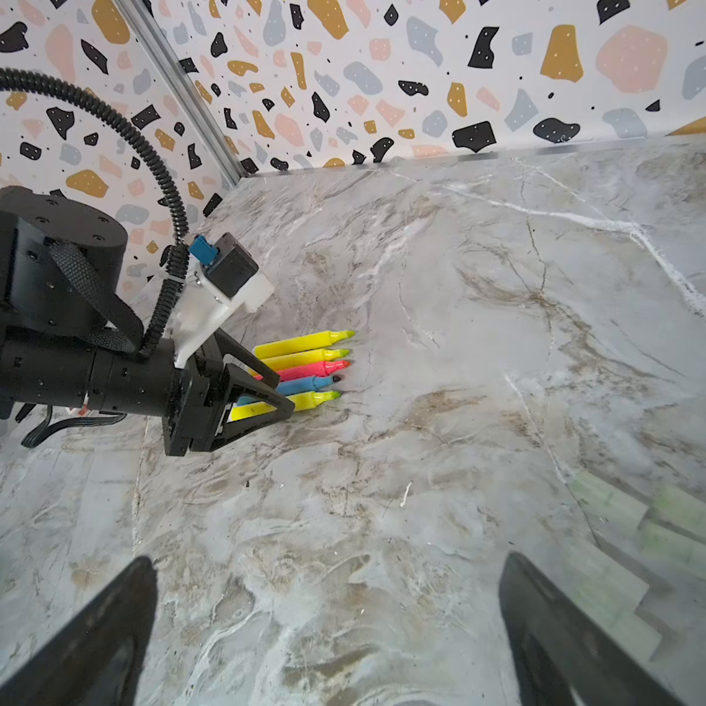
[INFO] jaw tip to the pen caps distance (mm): 228
